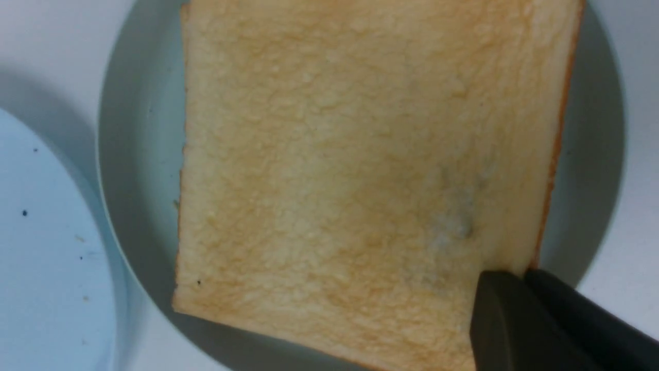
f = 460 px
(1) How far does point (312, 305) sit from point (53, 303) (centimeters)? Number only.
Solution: 14.4
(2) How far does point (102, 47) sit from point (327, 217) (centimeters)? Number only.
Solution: 14.1
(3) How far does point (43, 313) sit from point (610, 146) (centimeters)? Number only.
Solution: 24.7
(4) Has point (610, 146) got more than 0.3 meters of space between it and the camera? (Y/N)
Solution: N
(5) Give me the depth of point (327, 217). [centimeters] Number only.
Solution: 14.0
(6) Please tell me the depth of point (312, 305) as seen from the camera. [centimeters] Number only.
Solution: 14.2
